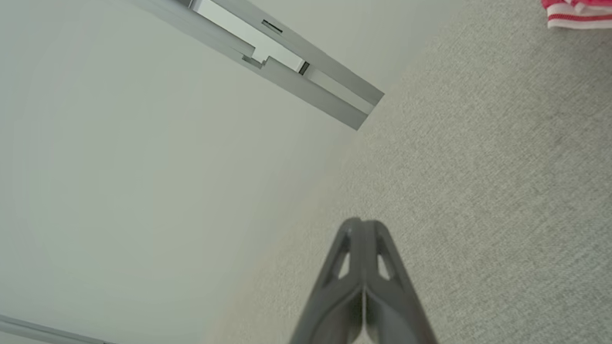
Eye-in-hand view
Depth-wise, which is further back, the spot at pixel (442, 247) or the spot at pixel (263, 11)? the spot at pixel (263, 11)
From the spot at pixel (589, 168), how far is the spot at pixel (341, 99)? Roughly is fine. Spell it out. sixty centimetres
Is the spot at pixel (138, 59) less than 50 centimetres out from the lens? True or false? false
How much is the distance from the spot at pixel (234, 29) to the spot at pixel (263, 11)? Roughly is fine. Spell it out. six centimetres
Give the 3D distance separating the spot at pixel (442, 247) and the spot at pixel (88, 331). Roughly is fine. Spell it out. one hundred twenty-three centimetres
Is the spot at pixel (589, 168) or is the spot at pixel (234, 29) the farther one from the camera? the spot at pixel (234, 29)
